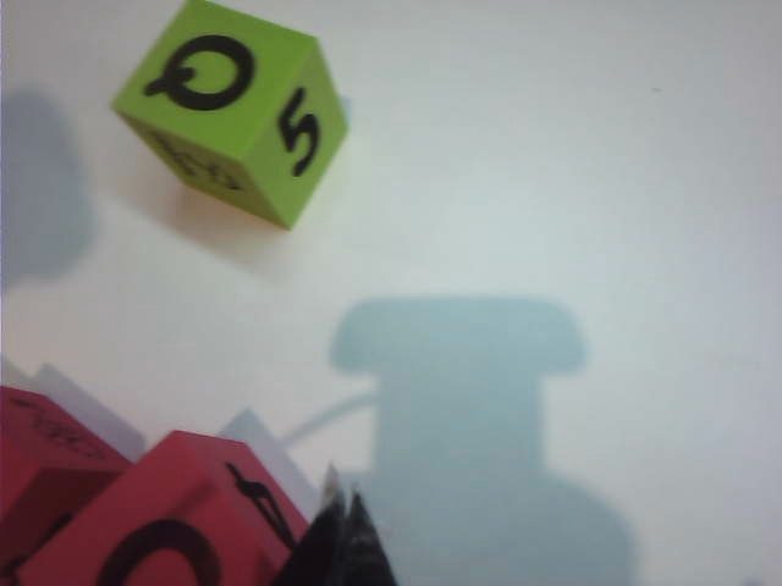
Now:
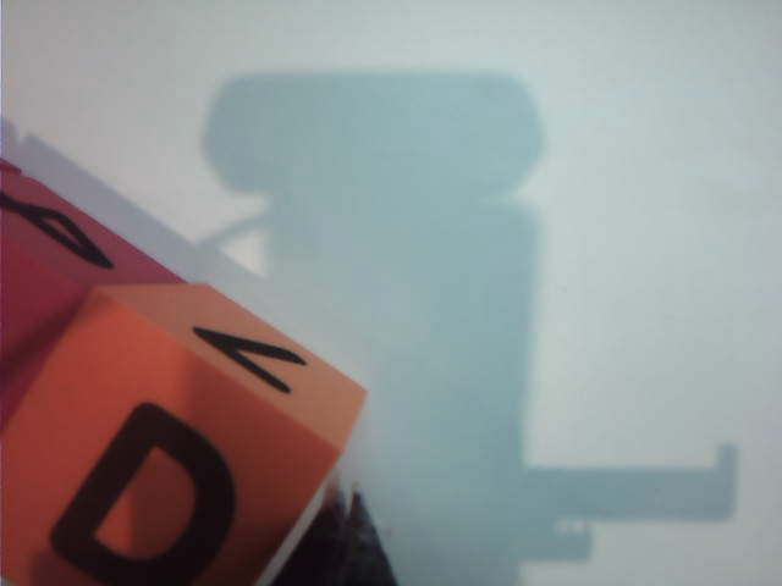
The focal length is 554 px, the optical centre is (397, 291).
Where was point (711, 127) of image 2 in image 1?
[686, 468]
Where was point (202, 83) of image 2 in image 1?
[284, 411]
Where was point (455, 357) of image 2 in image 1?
out of view
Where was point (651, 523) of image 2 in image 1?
out of view
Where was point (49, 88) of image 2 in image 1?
[174, 409]
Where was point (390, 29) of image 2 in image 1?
[425, 377]
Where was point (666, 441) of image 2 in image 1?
out of view
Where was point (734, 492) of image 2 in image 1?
out of view
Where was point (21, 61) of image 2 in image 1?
[157, 388]
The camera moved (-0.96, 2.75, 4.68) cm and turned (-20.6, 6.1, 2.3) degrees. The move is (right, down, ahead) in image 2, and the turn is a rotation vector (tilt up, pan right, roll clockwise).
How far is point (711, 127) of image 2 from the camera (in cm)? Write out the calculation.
Match in image 1: (686, 468)
Lens distortion: small
Without the rotation = (686, 468) rotated by (20.6, -6.1, -2.3) degrees = (607, 250)
Parallax in y = 250 - 127 = 123 px
Pixels from centre = 250 - 291 = -41 px
Depth = (focal length * move down - pixels from centre * move ahead) / parallax = (554 * 2.75 - (-41) * 4.68) / 123 = (1523.5 - (-191.88)) / 123 = 1715.38 / 123 = 13.9 cm
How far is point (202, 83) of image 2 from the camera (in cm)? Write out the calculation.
Match in image 1: (284, 411)
Lens distortion: small
Without the rotation = (284, 411) rotated by (20.6, -6.1, -2.3) degrees = (223, 216)
Parallax in y = 216 - 83 = 133 px
Pixels from centre = 216 - 291 = -75 px
Depth = (focal length * move down - pixels from centre * move ahead) / parallax = (554 * 2.75 - (-75) * 4.68) / 133 = (1523.5 - (-351)) / 133 = 1874.5 / 133 = 14.1 cm
